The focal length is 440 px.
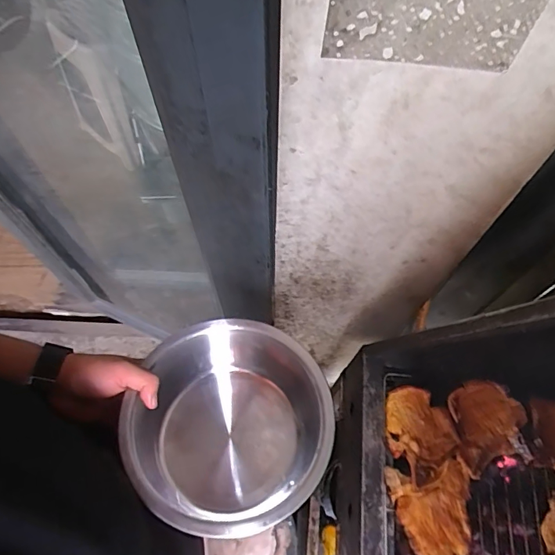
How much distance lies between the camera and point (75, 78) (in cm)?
206.4

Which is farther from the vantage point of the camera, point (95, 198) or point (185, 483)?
point (95, 198)

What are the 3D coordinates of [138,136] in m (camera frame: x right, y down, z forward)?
(-0.642, -0.650, 2.046)

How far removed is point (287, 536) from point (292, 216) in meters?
0.918

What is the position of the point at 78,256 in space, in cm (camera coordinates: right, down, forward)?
(-78.2, -8.1, 173.8)

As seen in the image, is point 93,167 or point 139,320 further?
point 93,167

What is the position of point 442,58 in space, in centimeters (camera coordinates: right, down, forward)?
(11.3, -15.0, 30.5)

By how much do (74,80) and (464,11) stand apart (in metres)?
2.224

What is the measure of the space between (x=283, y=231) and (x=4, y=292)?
1.391 metres

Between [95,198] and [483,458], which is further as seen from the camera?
[95,198]

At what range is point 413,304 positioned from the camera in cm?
70.0

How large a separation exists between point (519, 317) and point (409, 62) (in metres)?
0.194

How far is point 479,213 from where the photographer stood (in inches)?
17.95

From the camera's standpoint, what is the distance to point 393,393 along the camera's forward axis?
65.7 centimetres

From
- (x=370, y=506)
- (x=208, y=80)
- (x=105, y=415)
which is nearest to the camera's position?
(x=208, y=80)

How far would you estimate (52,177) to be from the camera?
5.862 ft

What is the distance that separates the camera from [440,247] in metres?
0.530

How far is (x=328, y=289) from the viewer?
2.204ft

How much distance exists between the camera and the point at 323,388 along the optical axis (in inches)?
19.67

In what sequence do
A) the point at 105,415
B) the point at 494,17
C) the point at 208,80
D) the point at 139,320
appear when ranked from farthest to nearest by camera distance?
1. the point at 139,320
2. the point at 105,415
3. the point at 208,80
4. the point at 494,17

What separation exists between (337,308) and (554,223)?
39.2 centimetres

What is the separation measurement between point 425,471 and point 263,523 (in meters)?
0.276

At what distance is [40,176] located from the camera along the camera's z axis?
177.2cm
